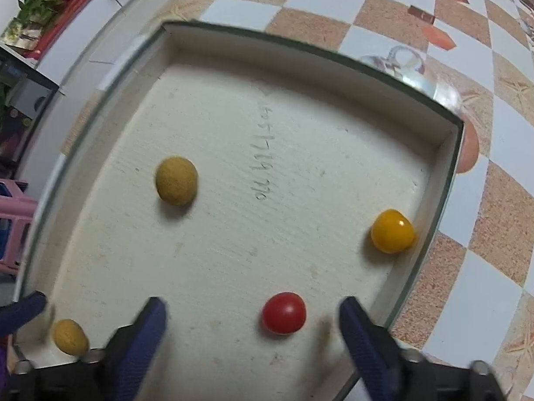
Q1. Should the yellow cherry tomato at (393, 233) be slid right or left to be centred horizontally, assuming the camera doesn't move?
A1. Left

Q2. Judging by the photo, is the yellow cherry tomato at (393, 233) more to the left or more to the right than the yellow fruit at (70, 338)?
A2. Right

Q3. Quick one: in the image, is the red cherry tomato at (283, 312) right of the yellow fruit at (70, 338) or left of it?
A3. Right

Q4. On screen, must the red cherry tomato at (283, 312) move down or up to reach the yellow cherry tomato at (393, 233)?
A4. Up

